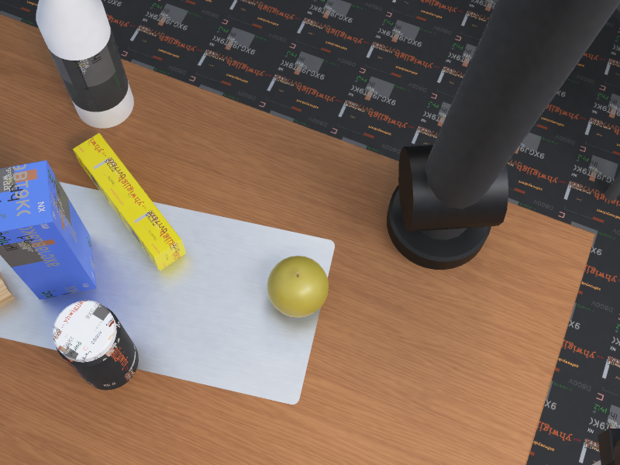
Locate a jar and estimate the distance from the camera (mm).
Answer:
(95, 345), 819 mm

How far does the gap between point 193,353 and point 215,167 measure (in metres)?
0.248

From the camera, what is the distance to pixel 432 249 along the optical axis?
97.3 cm

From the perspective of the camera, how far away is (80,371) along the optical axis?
0.855 m

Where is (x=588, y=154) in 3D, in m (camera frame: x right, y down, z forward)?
(0.648, -0.181, 1.895)

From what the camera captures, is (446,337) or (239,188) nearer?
(446,337)

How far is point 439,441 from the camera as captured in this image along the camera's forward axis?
917 millimetres

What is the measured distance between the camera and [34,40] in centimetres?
112.7

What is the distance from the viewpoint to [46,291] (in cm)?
95.5

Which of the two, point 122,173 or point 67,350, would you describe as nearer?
point 67,350

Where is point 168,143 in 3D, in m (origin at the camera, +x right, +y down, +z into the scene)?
(-0.185, -0.116, 1.065)

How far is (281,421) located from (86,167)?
1.276ft

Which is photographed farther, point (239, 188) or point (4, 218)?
point (239, 188)

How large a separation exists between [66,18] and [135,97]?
216 mm

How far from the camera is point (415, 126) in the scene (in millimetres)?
1918

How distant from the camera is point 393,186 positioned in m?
1.046

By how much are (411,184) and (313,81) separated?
112.4 centimetres

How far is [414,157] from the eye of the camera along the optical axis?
2.930 ft
